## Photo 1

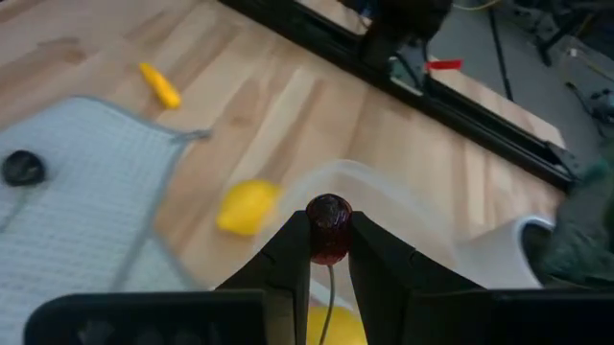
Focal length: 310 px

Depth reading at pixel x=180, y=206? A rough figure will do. 25 cm
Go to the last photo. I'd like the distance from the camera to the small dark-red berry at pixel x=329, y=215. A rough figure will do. 10 cm
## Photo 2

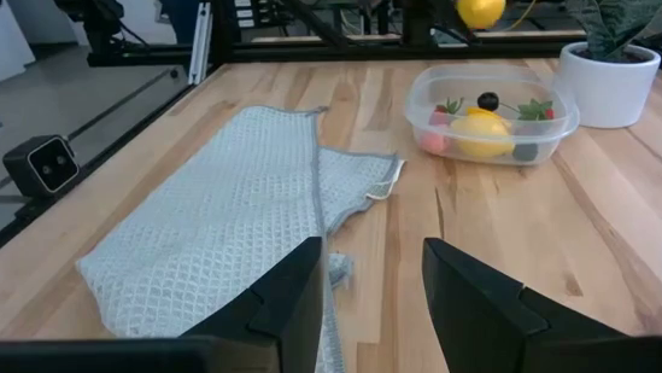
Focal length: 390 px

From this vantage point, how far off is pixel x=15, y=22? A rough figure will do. 367 cm
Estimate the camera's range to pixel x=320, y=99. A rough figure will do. 56 cm
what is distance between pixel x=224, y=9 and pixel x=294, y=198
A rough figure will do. 50 cm
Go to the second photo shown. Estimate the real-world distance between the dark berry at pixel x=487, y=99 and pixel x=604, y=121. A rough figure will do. 13 cm
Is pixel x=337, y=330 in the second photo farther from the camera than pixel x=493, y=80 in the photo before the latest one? No
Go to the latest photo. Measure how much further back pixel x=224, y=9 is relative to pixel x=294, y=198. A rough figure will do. 35 cm
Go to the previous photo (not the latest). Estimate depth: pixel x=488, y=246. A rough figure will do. 29 cm
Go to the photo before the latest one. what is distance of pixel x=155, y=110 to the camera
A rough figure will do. 29 cm
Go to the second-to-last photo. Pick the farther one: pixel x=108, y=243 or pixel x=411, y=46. Pixel x=411, y=46
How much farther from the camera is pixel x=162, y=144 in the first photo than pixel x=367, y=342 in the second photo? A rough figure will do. 4 cm
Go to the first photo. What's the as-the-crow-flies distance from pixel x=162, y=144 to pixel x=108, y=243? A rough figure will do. 9 cm
